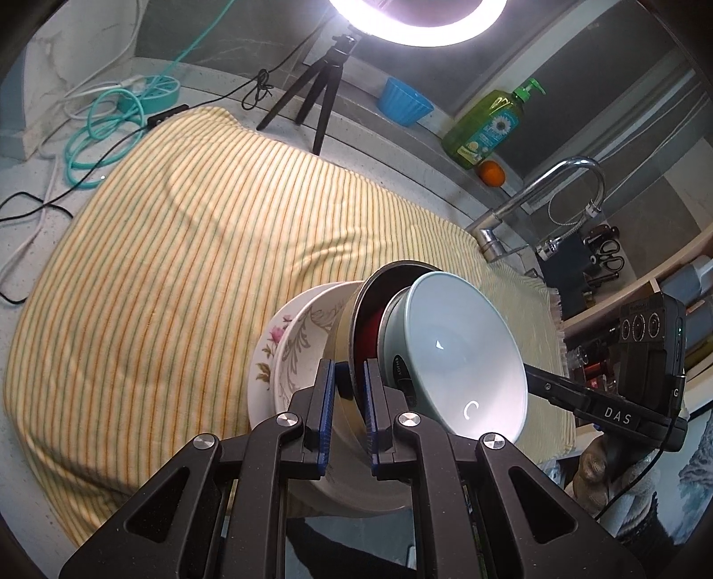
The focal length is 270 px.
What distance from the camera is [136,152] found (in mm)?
199

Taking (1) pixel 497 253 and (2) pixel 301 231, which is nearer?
(2) pixel 301 231

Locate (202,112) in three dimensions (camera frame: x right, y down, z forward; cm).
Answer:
(-21.6, -26.5, 28.6)

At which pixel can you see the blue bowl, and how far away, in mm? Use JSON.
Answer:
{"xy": [459, 356], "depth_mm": 141}

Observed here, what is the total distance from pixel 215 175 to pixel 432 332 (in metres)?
0.27

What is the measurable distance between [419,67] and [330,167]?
367 mm

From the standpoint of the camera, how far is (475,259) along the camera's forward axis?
0.45 meters

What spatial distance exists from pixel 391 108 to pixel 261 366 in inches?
19.80

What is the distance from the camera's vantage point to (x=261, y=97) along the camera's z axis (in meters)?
0.34

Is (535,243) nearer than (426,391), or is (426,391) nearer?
(426,391)

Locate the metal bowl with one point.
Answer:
(357, 321)

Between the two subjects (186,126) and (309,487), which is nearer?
(309,487)

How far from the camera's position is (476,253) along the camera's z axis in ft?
1.55

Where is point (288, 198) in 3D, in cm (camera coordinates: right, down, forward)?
(-7.0, -10.9, 28.7)

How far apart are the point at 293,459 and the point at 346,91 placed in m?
0.58

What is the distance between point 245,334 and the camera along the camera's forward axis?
203mm

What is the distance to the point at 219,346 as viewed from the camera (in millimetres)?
189

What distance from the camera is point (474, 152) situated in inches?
19.33

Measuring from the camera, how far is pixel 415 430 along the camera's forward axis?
0.07 metres

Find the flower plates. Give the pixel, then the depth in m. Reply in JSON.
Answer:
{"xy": [285, 348], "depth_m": 0.162}
